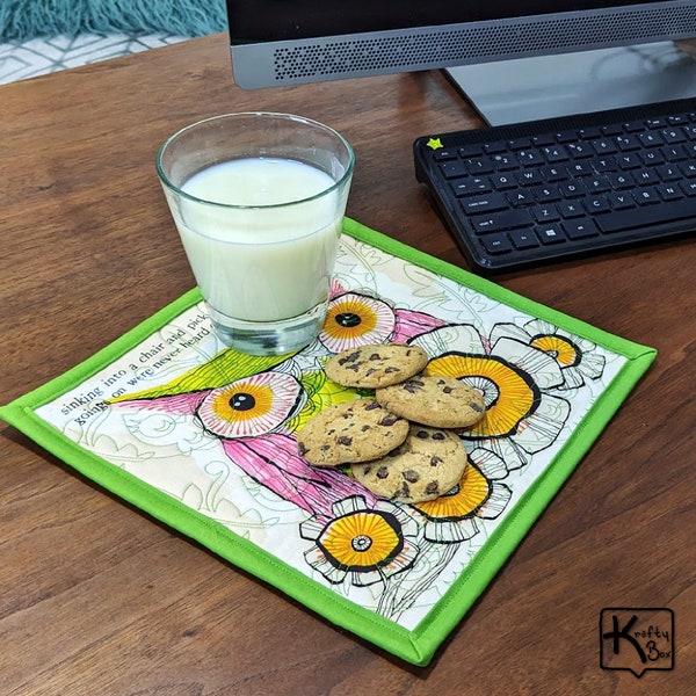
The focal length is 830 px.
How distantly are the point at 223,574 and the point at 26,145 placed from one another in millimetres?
487

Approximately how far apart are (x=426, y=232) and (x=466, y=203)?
0.04 meters

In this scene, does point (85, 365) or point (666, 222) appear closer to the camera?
point (85, 365)

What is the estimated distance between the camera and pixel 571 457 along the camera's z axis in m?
0.46

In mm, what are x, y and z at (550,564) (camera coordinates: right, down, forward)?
(102, 109, 418)

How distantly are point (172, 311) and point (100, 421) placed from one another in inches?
4.3

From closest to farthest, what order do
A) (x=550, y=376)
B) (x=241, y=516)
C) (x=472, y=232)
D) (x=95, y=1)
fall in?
(x=241, y=516)
(x=550, y=376)
(x=472, y=232)
(x=95, y=1)

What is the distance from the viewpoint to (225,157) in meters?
0.55

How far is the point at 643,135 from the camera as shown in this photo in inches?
27.3

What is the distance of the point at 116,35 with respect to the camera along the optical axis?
1.47 m

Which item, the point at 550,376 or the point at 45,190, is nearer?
the point at 550,376

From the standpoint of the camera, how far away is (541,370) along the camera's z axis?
0.52 m

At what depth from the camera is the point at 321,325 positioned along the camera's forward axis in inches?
22.0

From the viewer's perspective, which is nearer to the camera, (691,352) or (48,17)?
(691,352)

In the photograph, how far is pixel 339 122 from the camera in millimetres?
771

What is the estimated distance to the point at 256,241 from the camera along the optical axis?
1.59 ft

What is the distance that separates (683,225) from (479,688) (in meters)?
0.41

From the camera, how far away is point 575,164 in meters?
0.67

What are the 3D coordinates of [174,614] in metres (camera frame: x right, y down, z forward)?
(-0.08, 0.13, 0.40)

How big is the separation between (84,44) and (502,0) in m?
0.98

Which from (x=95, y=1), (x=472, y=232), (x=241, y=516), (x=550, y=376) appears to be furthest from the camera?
(x=95, y=1)

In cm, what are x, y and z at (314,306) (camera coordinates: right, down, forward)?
(-2, -3, 54)

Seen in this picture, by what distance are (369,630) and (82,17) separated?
4.49 feet
